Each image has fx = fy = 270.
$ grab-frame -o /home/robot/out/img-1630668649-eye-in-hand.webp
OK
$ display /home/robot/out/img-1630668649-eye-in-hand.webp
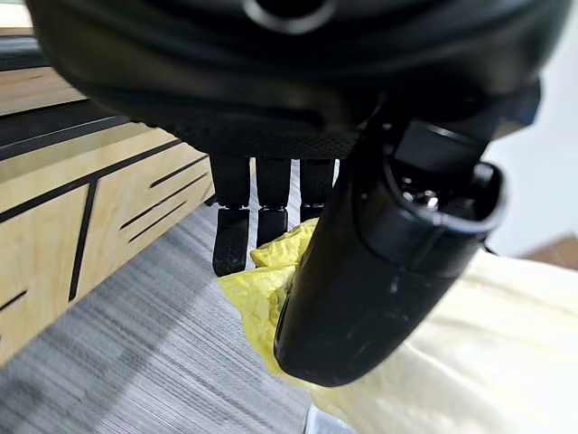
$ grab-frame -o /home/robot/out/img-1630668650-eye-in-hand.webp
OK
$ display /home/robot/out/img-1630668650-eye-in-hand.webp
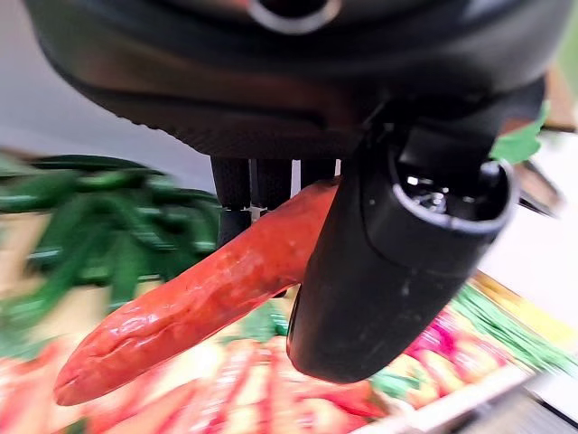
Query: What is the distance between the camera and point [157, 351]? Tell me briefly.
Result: About 9 centimeters.
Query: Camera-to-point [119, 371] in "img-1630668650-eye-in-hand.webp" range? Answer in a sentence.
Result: It's 9 centimeters away.
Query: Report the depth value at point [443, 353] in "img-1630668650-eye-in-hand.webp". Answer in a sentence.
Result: It's about 44 centimeters away.
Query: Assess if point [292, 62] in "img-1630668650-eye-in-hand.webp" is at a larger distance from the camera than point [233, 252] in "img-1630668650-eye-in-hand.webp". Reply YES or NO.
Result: NO
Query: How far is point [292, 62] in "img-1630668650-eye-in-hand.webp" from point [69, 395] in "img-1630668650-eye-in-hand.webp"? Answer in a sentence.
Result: That's roughly 13 centimeters.
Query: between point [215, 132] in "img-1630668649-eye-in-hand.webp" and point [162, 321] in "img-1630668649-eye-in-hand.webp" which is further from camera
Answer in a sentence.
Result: I think point [162, 321] in "img-1630668649-eye-in-hand.webp".
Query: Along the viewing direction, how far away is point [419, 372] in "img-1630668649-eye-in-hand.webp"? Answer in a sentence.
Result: That's 8 centimeters.
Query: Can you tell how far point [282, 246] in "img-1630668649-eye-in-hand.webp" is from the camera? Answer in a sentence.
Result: I'd say 13 centimeters.
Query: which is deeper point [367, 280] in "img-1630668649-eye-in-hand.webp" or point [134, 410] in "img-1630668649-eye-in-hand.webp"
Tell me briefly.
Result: Looks like point [134, 410] in "img-1630668649-eye-in-hand.webp".
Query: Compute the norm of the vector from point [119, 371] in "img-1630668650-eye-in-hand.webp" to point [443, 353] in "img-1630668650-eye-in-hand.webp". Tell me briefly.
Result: Roughly 48 centimeters in a straight line.
